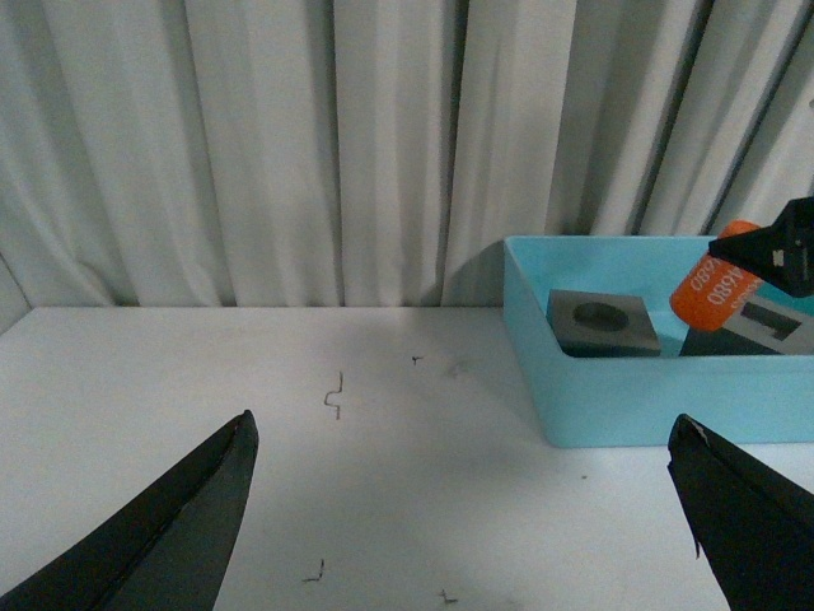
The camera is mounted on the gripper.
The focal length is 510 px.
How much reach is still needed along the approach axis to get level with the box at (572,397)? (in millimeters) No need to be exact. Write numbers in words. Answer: Two hundred thirty-six millimetres
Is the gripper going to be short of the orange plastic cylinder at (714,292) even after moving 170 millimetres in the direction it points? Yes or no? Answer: Yes
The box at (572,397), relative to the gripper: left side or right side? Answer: Right
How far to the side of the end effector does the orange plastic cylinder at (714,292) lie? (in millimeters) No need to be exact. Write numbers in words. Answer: Right by two hundred twenty-nine millimetres
